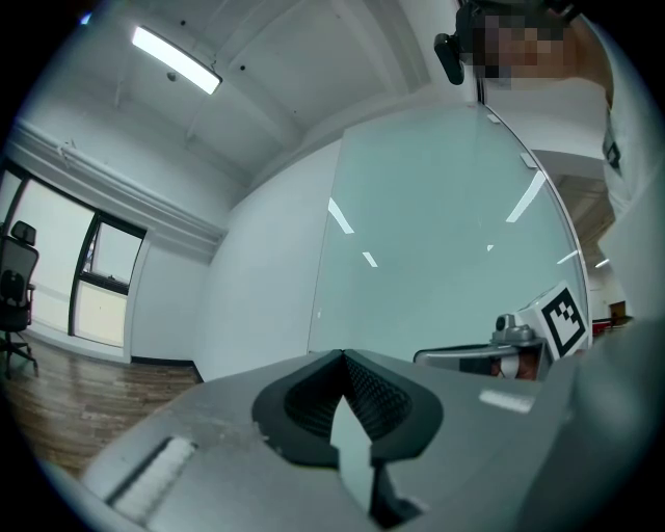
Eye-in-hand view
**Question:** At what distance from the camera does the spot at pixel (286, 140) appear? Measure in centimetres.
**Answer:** 166.2 cm

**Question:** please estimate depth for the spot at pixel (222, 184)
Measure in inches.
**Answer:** 80.8 in

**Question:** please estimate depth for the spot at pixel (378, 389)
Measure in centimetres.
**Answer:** 6.8 cm

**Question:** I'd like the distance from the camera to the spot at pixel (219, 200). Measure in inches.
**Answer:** 80.1 in

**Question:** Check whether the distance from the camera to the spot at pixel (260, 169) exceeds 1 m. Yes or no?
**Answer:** yes

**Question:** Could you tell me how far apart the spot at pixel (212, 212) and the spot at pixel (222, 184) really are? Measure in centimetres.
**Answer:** 52.8 cm

